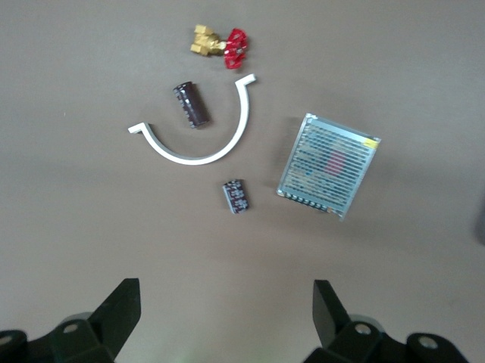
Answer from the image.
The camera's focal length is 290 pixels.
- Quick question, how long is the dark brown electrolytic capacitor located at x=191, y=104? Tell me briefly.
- I make the dark brown electrolytic capacitor located at x=191, y=104 about 2.5 inches.
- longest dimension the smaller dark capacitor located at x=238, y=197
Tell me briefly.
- Probably 1.9 inches.
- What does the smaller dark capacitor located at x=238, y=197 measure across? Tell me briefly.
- 1.2 inches, roughly.
